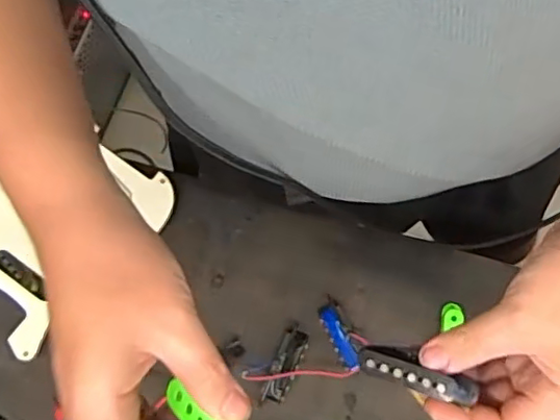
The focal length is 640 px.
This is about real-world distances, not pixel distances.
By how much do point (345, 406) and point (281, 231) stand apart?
17.9cm

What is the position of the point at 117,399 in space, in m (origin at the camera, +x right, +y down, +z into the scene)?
(-0.075, 0.087, 0.293)

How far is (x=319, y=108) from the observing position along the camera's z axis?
31.4 cm

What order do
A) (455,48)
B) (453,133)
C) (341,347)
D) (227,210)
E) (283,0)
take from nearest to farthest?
(283,0) < (455,48) < (453,133) < (341,347) < (227,210)

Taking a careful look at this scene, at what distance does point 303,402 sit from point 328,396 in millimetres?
24

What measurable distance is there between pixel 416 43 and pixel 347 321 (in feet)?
1.162

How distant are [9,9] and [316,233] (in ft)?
1.192

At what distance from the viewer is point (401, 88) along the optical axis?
30.6 centimetres

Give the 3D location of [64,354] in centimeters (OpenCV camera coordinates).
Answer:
(-10.1, 6.8, 30.1)

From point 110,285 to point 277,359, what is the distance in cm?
30.0

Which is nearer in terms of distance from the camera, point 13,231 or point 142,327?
point 142,327

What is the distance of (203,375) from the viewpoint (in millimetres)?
314

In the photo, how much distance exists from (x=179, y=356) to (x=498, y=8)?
8.47 inches

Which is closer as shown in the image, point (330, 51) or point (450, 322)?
point (330, 51)

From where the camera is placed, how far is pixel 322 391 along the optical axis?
1.896 feet

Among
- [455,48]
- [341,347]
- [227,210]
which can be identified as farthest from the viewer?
[227,210]

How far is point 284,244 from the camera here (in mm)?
629

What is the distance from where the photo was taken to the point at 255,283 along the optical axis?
611 mm

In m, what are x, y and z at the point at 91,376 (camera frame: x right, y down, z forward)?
(-0.086, 0.076, 0.291)

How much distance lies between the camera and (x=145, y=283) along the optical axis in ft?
1.008

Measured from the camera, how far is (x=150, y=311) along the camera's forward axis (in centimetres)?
30.3

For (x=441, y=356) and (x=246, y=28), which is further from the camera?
(x=441, y=356)

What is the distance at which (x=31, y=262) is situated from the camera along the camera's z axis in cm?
62.3
